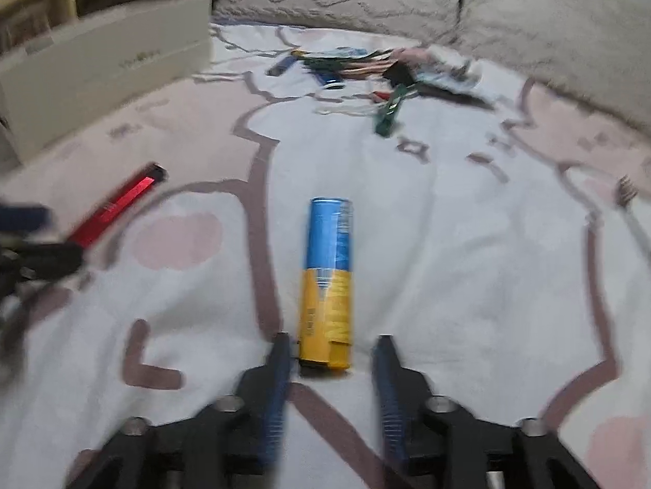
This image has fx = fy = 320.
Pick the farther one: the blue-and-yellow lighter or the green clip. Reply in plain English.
Of the blue-and-yellow lighter and the green clip, the one farther from the camera is the green clip.
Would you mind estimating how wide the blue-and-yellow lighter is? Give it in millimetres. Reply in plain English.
Width-wise, the blue-and-yellow lighter comes in at 19 mm.
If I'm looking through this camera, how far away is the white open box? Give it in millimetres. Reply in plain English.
The depth at the white open box is 239 mm.
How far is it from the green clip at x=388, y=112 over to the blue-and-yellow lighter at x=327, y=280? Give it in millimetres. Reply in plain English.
From the green clip to the blue-and-yellow lighter it is 161 mm.
